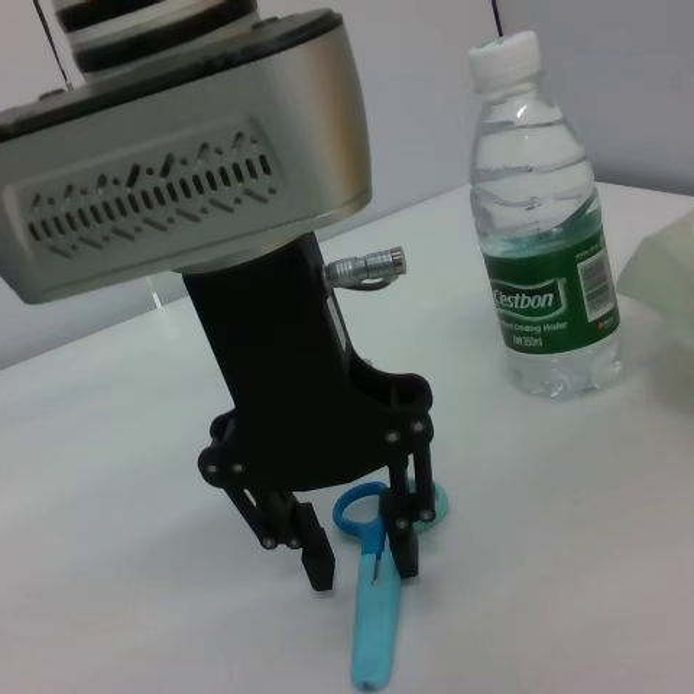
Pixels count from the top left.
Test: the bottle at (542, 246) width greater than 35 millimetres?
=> yes
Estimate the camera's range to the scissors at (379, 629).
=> Estimated at 333 millimetres.
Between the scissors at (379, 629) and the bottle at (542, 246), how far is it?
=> It's about 195 millimetres.
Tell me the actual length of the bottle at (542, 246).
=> I make the bottle at (542, 246) about 177 millimetres.
